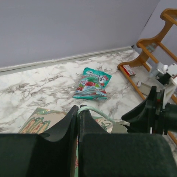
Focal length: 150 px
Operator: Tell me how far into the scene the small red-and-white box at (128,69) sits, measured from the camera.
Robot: 71.9 centimetres
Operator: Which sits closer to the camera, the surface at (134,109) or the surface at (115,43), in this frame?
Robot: The surface at (134,109)
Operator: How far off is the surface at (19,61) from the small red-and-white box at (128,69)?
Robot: 49.8 centimetres
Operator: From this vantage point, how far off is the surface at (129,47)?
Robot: 92.4 centimetres
